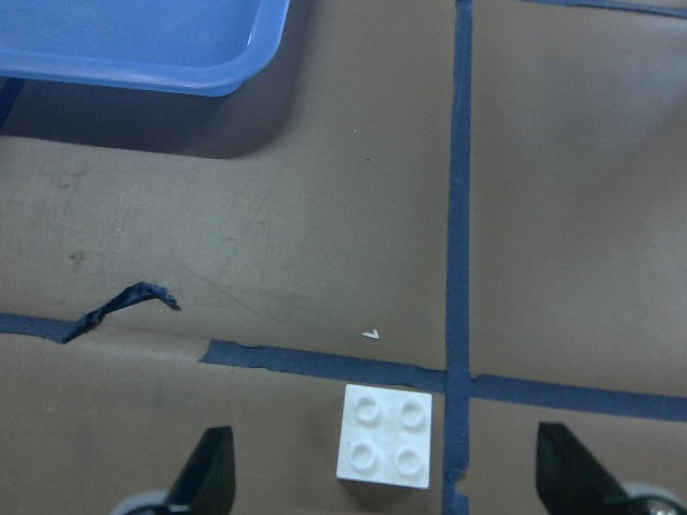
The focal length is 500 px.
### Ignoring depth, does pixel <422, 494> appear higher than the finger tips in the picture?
No.

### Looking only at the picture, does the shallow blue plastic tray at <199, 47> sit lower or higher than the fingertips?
Higher.

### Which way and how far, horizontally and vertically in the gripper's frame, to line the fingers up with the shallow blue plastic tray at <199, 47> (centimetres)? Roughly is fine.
Left by 9 centimetres, then up by 16 centimetres.

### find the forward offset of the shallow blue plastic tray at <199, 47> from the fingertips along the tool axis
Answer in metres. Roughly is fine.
0.14 metres.

